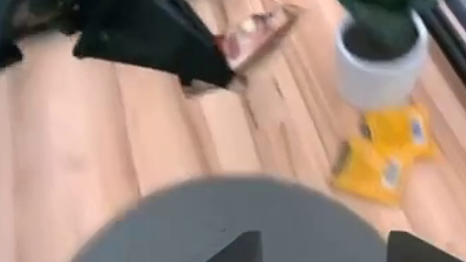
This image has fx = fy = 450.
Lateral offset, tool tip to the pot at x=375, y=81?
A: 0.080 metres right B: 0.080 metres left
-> A
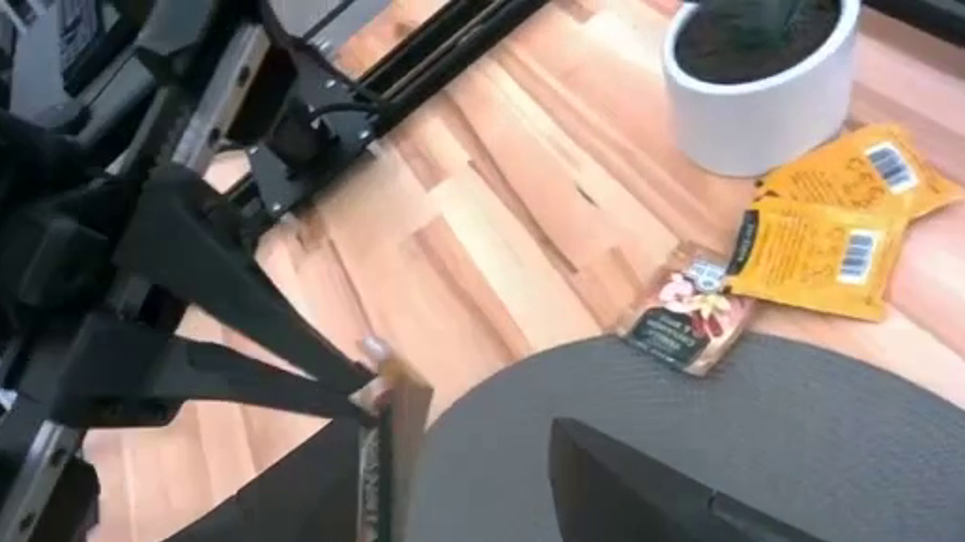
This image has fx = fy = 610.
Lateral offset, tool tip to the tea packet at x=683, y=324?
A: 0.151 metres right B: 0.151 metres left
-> A
